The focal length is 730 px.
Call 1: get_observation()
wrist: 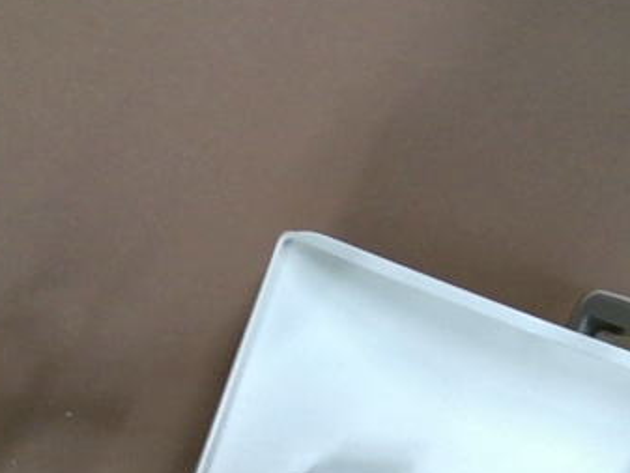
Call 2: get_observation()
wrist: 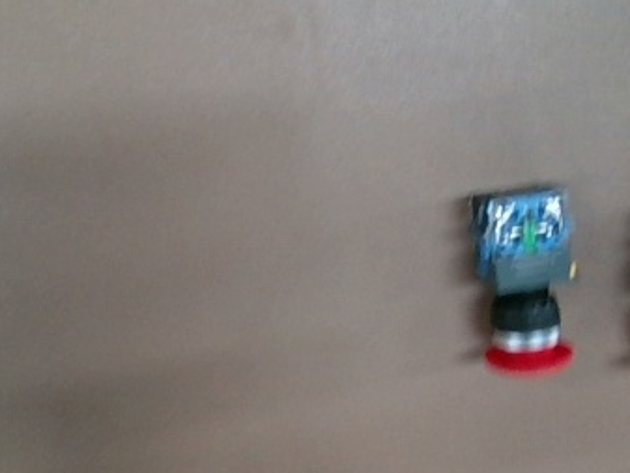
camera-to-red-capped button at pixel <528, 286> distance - 29.8 cm.
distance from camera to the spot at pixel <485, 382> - 33.5 cm.
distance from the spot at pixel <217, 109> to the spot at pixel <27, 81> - 7.4 cm.
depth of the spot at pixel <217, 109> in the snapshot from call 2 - 29.7 cm.
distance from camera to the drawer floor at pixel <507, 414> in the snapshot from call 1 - 27.2 cm.
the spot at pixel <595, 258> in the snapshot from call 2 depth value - 32.8 cm.
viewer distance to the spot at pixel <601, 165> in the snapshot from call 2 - 31.9 cm.
